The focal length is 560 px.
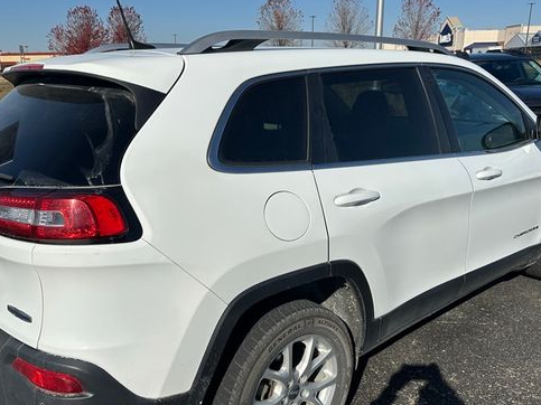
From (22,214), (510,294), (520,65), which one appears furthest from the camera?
(520,65)

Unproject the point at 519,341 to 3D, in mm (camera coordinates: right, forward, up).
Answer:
(1567, 3502, -880)

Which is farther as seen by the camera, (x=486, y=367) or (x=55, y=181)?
(x=486, y=367)

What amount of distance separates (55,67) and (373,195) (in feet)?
4.72

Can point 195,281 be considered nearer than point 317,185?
Yes

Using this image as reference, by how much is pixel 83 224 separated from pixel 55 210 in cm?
10

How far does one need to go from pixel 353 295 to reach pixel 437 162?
0.88 m

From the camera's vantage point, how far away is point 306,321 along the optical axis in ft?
7.50

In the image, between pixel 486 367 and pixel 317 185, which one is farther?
pixel 486 367

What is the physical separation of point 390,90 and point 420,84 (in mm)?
216

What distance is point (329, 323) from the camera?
2391mm

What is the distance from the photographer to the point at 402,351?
133 inches

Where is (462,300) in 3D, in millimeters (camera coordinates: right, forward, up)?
(1399, 4066, -717)

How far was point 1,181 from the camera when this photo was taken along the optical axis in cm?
202

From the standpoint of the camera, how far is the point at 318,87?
2.49 meters

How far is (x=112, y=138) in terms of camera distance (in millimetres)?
1925

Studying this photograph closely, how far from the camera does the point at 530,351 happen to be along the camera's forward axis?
3383 millimetres

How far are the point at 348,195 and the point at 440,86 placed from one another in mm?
1136

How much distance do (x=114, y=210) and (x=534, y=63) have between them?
10642 millimetres

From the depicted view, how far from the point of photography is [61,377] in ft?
5.94

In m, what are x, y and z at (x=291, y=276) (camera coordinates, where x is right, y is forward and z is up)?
(0.08, 2.18, -0.29)

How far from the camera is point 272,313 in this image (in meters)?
2.22

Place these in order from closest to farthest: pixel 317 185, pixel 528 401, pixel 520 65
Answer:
pixel 317 185 < pixel 528 401 < pixel 520 65
